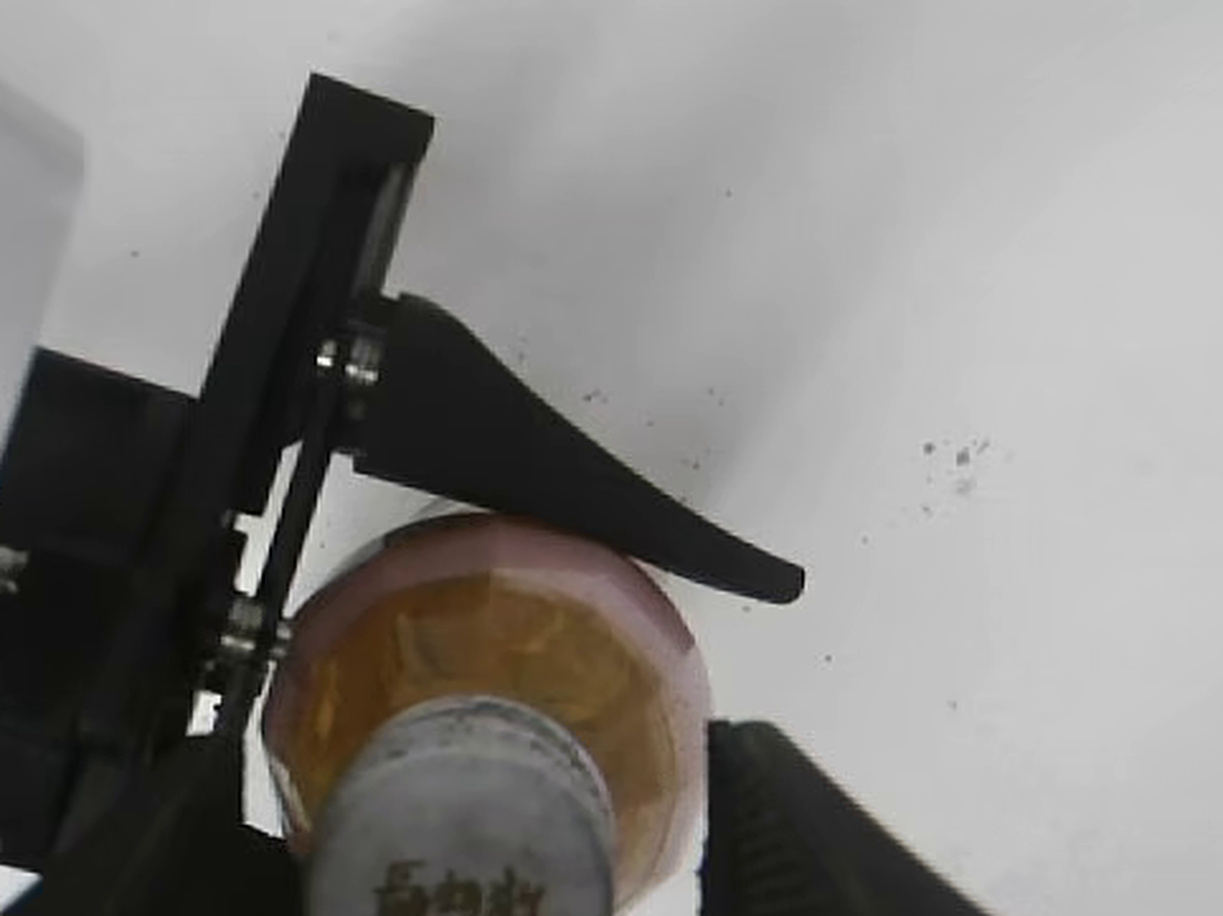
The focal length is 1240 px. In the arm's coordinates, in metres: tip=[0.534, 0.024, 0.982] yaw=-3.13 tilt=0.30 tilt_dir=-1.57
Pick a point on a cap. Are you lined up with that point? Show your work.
Cap: pixel (455, 904)
Spot straight below the gripper: (483, 823)
Error right in the picture ≈ -0.003 m
Error up in the picture ≈ -0.008 m
Picture right, in the arm's axes = (cos(yaw), sin(yaw)) = (cos(-3.13), sin(-3.13)) = (-1.000, -0.012)
Picture up, in the arm's axes = (-sin(yaw), cos(yaw)) = (0.012, -1.000)
Move = error right × picture right + error up × picture up = -0.003 × (-1.000, -0.012) + (-0.008) × (0.012, -1.000) = (0.003, 0.008) m
Goal = tip + move = (0.534, 0.024) + (0.003, 0.008) = (0.537, 0.032) m
Distance to move = √(0.003² + 0.008²) = 0.009 m
Lined up (within 0.02 m)? 0.009 < 0.02, so yes
